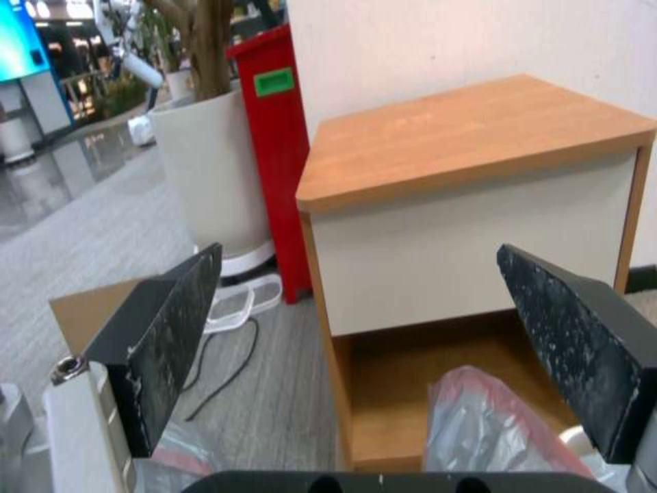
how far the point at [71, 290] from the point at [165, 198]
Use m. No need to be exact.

about 0.79 metres

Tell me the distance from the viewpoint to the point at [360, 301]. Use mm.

about 444 millimetres

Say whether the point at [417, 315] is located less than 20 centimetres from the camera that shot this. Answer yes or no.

no

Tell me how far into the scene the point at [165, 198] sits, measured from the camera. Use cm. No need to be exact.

about 211 centimetres

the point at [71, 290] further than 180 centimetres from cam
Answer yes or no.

no

